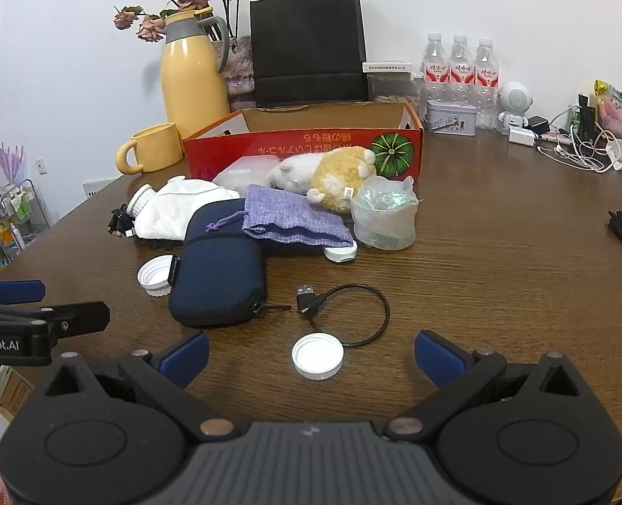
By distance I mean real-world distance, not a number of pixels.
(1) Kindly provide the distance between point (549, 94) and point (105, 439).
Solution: 36.7 in
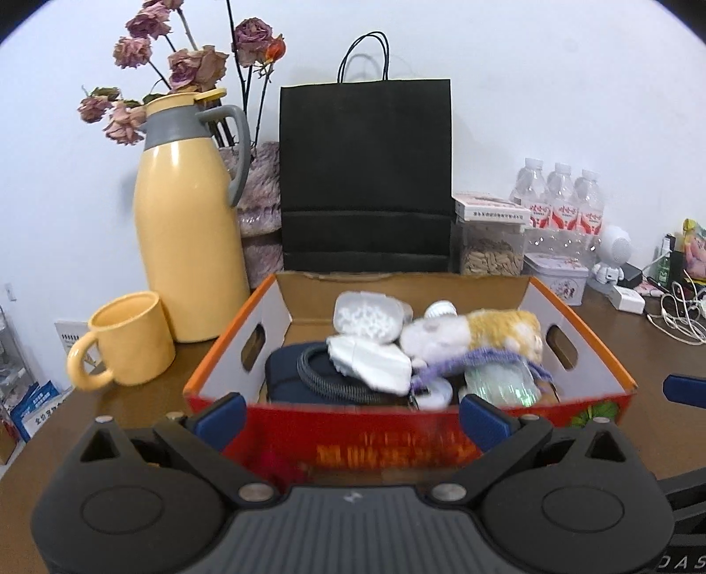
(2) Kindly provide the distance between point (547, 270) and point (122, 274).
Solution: 36.3 in
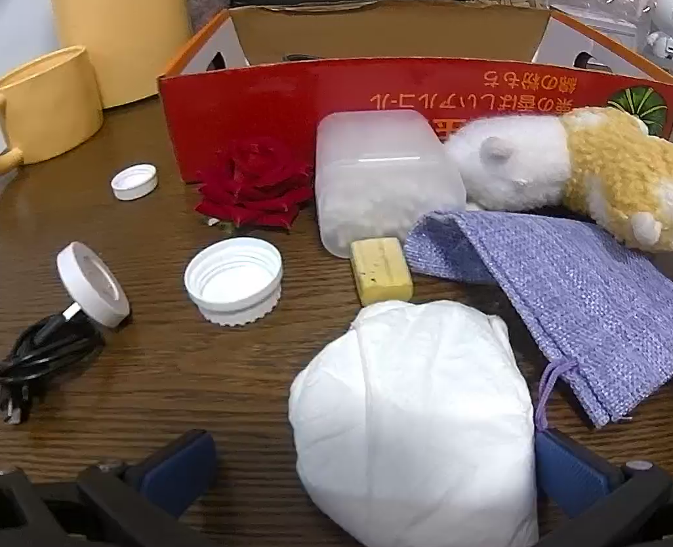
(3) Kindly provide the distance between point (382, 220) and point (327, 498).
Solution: 4.8 in
